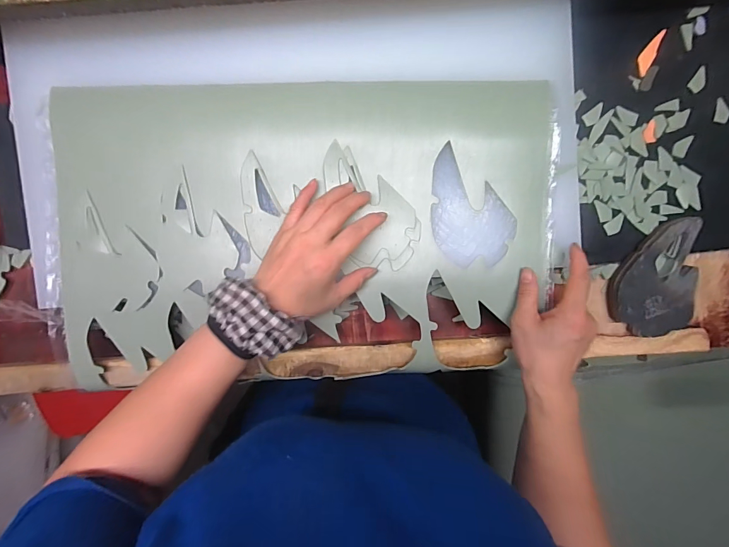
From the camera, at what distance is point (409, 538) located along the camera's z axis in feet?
0.698

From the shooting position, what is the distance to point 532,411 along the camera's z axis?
1.169 feet

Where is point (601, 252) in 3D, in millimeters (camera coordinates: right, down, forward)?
(276, -25, 423)

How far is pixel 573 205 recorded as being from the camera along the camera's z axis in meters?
0.385

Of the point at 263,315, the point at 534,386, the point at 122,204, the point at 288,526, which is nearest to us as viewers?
the point at 288,526

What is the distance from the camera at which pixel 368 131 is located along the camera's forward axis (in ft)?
1.239

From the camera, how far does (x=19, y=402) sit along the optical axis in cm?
103.1

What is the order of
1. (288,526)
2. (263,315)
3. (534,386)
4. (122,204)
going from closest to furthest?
1. (288,526)
2. (263,315)
3. (534,386)
4. (122,204)

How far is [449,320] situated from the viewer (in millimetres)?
438

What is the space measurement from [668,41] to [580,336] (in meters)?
0.348

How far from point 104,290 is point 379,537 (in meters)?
0.369

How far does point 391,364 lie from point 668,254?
1.085 feet

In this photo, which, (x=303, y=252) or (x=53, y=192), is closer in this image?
(x=303, y=252)

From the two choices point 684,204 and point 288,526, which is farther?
point 684,204

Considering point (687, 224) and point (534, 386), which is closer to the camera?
point (534, 386)

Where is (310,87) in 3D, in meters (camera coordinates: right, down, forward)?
(-0.055, -0.190, 0.372)

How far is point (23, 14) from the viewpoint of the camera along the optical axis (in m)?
0.331

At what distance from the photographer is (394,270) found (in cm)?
38.9

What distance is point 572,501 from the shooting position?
0.338 m

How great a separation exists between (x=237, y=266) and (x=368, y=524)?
0.907ft

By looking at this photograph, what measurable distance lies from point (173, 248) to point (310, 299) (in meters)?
0.172

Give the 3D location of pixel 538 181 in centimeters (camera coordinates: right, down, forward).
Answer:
(18.3, -9.7, 38.3)

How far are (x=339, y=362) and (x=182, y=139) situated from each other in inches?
11.70
